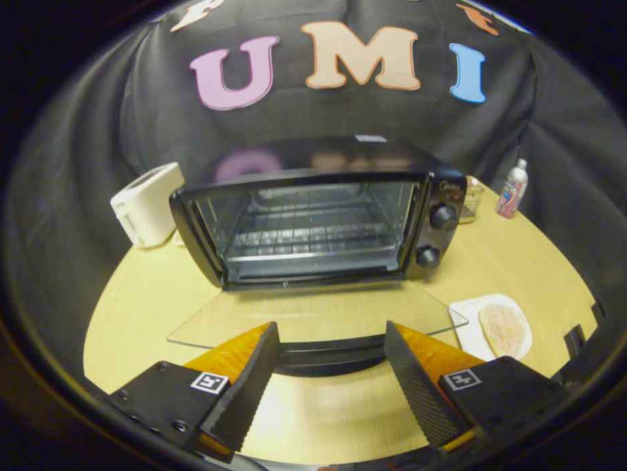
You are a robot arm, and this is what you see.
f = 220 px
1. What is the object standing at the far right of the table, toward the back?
It is a bottle with a white cap and a pinkish label.
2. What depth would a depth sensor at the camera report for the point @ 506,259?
12.7 inches.
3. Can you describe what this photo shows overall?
A black toaster oven with its glass door open sits on a light wooden table, with two gripper fingers reaching in from the bottom of the view. Around it are a white appliance, a bottle and a white plate holding something flat and pale. Dark fabric hangs behind the table with large colorful letters on it.
